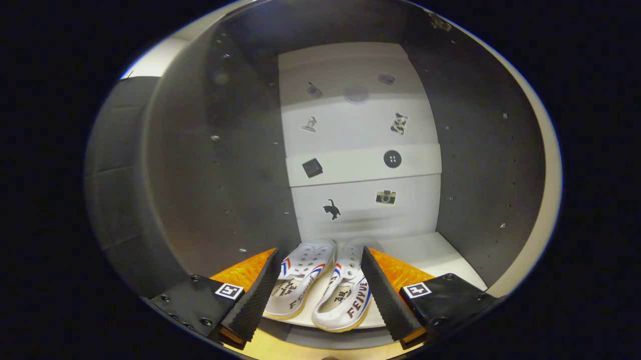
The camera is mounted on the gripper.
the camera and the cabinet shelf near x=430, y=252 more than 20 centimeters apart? yes
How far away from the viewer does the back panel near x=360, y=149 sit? about 32 centimeters
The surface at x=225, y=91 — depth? about 15 centimeters
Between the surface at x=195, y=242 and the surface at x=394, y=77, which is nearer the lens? the surface at x=195, y=242
